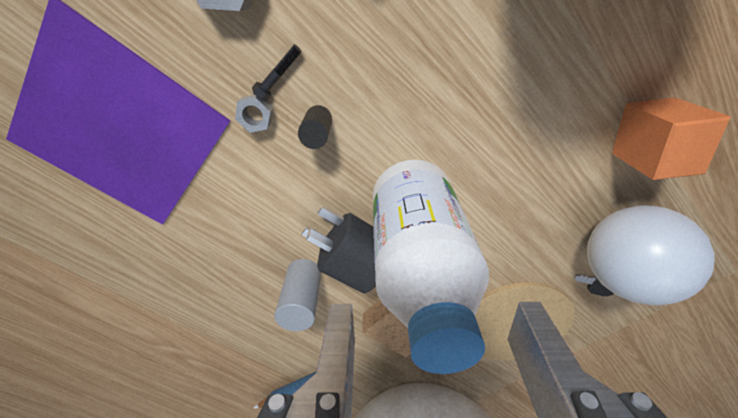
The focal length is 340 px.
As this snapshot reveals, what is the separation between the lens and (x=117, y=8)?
0.18 meters

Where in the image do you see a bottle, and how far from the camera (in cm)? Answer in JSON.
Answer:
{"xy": [429, 266], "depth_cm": 15.1}

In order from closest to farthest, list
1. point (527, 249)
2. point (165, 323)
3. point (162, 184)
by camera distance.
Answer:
point (162, 184)
point (527, 249)
point (165, 323)

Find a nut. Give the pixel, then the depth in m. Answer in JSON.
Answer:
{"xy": [249, 120], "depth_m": 0.209}

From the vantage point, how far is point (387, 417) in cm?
30.4

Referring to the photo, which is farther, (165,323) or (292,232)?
(165,323)

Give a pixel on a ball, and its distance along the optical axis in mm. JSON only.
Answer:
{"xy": [650, 255], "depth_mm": 205}

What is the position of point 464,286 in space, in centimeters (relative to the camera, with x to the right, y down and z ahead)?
(4.2, 3.4, 14.9)

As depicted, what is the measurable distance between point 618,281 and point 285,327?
0.23 m

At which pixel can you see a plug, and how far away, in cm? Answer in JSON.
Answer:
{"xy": [345, 250], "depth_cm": 22.1}

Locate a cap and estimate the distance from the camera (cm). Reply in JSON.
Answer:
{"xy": [315, 127], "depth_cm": 18.7}

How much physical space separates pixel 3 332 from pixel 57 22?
1.026 feet

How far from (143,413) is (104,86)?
0.39 metres

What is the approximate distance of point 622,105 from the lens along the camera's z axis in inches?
8.33

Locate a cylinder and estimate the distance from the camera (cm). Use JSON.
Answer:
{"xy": [298, 296], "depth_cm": 24.1}

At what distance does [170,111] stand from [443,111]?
0.17m

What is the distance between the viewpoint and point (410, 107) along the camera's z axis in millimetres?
211

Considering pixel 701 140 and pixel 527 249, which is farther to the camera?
pixel 527 249

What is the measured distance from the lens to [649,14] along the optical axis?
0.609 ft

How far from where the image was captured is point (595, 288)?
0.958ft

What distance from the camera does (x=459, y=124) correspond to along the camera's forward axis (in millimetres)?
217

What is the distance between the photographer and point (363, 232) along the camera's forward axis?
23.2cm

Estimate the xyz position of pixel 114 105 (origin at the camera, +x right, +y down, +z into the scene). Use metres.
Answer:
(-0.154, -0.063, 0.206)
